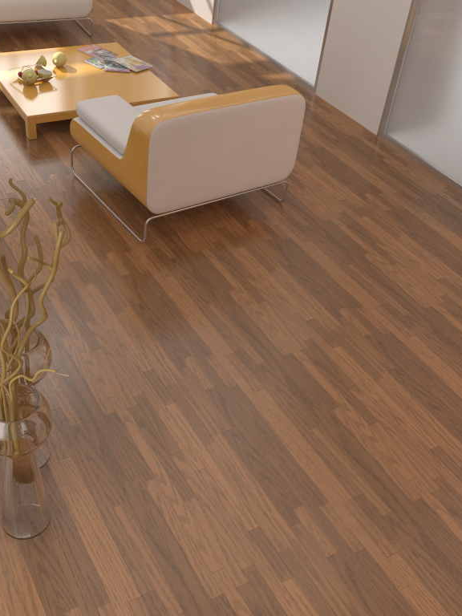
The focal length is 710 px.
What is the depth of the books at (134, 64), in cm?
489.1
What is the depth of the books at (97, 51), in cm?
501.7
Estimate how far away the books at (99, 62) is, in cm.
489.9
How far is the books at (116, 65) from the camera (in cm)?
486.0
